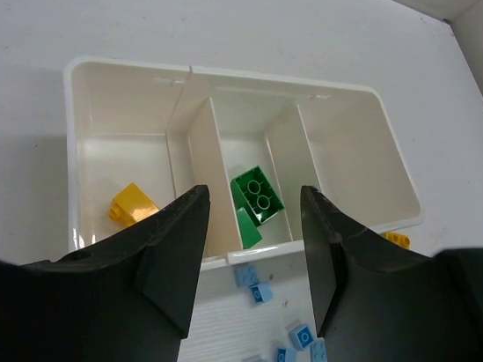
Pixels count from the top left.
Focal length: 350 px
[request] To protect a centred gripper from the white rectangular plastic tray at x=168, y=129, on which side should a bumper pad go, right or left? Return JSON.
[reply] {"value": "left"}
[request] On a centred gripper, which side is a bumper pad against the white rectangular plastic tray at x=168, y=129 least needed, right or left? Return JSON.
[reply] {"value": "right"}
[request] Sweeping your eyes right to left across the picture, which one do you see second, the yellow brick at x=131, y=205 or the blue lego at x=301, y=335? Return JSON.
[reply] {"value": "the yellow brick"}
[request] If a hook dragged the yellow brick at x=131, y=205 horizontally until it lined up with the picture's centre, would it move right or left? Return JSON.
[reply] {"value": "right"}
